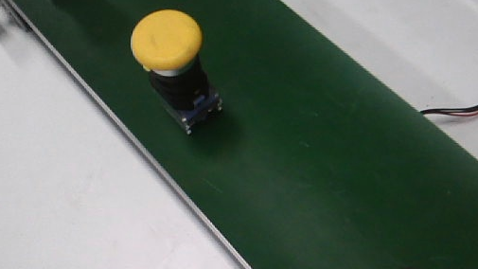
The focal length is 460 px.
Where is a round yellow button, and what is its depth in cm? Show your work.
Location: (166, 37)
Opposite edges: (132, 40), (202, 40)
Apparent size = 202 - 132 = 70 px
Physical size ≈ 3.7 cm
Depth = focal length * physical size / apparent size = 460 * 3.7 / 70 = 24.3 cm
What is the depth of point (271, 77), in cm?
31.7
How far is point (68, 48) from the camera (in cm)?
33.9
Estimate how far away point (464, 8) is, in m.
0.407
